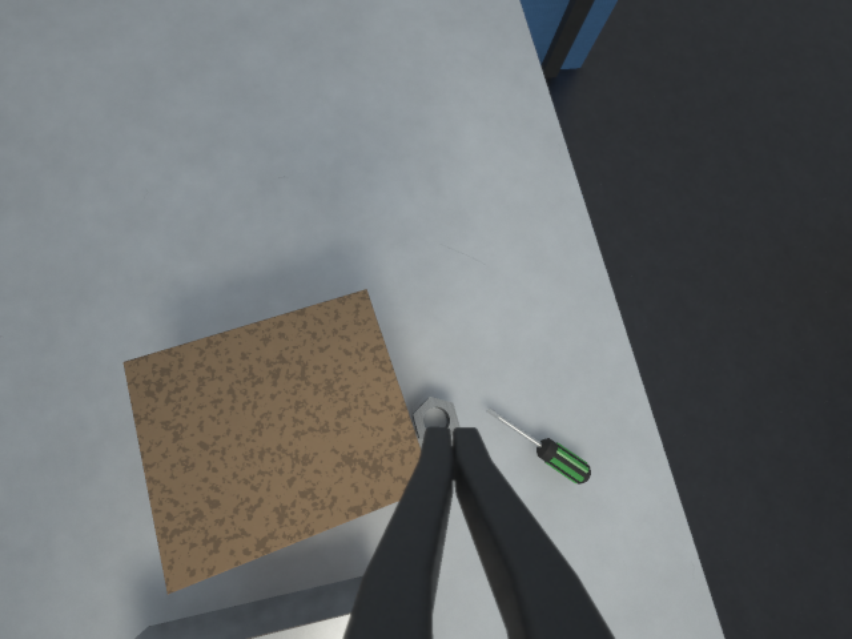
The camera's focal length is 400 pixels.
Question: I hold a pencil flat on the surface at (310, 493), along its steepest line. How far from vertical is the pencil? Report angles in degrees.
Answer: 90°

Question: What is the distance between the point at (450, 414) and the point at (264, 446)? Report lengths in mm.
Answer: 134 millimetres

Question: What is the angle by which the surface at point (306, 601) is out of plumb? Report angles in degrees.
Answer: 0°

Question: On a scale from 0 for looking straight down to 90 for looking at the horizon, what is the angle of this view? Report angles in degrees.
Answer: 16°

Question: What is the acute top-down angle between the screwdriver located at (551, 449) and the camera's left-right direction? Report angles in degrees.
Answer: 34°

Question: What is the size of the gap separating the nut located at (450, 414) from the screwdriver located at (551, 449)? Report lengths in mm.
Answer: 25 millimetres

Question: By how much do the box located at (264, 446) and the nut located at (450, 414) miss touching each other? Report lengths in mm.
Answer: 5 millimetres

